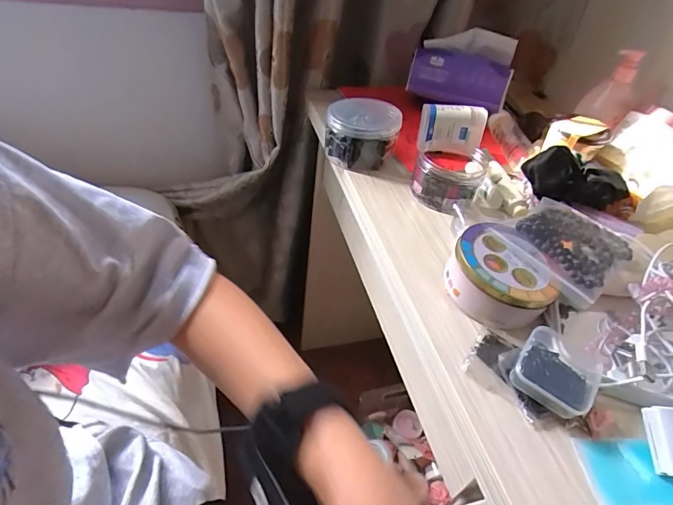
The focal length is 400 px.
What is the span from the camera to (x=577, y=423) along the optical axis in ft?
0.99

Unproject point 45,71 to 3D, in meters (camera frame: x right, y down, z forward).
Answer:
(-0.639, -0.399, 0.883)

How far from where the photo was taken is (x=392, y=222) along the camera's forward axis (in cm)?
46.0

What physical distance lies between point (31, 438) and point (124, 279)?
5.38 inches

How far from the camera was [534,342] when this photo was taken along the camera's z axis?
0.31m

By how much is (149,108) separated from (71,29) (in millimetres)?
211

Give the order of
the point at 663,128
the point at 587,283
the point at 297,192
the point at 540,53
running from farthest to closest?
the point at 297,192 > the point at 540,53 > the point at 663,128 > the point at 587,283

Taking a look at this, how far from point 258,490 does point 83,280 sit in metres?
0.16

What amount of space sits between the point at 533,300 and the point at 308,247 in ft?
2.05

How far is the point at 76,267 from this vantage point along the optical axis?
0.751 feet

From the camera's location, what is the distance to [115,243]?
0.24 metres

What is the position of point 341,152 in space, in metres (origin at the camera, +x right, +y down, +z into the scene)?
(0.007, -0.131, 0.525)

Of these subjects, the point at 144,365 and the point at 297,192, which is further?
the point at 297,192

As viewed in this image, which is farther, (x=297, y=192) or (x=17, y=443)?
(x=297, y=192)

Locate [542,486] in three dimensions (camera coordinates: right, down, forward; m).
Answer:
(0.138, 0.156, 0.268)

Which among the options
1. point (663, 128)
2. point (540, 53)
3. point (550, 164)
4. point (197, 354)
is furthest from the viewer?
point (540, 53)

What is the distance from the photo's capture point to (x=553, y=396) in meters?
0.29

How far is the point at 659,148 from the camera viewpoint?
559 millimetres

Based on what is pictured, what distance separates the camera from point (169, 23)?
30.24 inches

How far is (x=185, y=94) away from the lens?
83.9 cm

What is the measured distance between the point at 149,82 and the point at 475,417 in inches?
35.40

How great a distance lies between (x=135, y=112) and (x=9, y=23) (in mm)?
300

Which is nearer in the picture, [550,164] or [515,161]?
[550,164]
